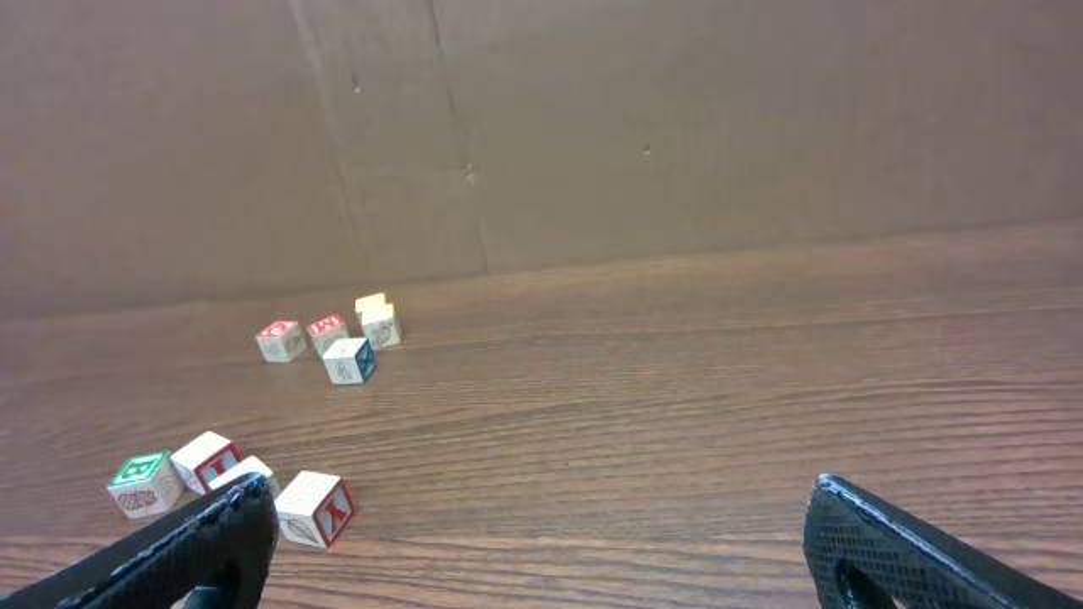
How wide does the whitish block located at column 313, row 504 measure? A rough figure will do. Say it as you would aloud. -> four centimetres
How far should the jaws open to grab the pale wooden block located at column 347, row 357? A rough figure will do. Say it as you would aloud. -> four centimetres
